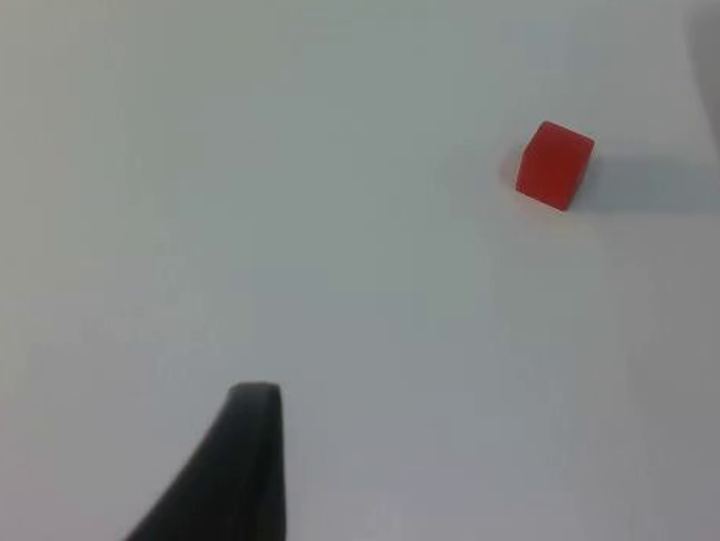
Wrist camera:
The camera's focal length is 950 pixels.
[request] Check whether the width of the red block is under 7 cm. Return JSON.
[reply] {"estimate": true}
